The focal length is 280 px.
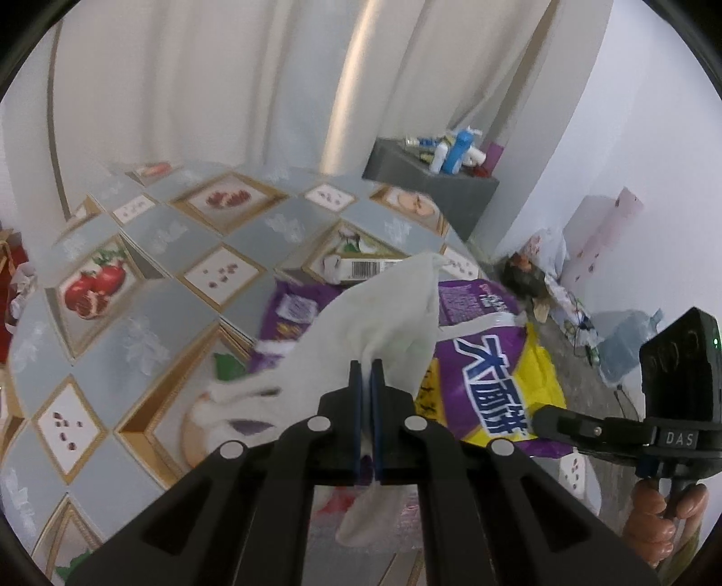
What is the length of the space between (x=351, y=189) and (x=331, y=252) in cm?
16.7

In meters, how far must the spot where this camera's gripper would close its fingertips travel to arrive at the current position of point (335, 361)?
0.014

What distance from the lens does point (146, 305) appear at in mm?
196

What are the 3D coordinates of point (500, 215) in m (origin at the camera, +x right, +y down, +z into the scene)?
(0.693, -0.440, 1.206)

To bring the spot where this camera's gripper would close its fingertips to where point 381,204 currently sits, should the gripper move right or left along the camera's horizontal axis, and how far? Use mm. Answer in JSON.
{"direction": "right", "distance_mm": 33}

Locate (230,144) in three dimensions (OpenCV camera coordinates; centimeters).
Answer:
(-48.4, -59.4, 82.9)

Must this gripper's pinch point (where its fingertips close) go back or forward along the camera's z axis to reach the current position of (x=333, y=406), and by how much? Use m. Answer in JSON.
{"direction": "back", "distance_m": 0.044}

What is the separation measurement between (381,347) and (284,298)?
0.140 meters

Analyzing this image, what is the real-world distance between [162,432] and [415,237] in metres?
0.360

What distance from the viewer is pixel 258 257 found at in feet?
0.885

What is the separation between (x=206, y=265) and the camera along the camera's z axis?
0.244m

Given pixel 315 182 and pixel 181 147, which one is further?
pixel 181 147

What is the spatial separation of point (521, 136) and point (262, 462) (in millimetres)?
1489

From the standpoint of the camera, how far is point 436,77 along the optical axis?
2.692 ft

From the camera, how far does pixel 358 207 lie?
383 millimetres

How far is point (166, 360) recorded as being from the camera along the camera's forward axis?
0.174m

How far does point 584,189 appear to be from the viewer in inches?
42.71

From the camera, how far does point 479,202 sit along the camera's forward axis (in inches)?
43.61

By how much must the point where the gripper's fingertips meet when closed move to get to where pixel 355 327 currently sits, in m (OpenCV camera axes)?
(-0.002, -0.023, 0.003)

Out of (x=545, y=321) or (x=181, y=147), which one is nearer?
(x=181, y=147)

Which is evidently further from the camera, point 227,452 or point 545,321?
point 545,321

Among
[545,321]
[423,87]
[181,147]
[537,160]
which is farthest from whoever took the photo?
[545,321]

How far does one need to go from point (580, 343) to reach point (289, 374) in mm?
1441

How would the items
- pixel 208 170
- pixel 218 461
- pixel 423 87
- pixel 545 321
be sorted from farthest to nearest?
pixel 545 321, pixel 423 87, pixel 208 170, pixel 218 461

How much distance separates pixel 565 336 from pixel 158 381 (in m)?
1.497

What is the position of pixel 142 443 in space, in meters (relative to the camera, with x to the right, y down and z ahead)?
(-0.150, 0.096, 0.127)

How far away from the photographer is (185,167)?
1.192 feet
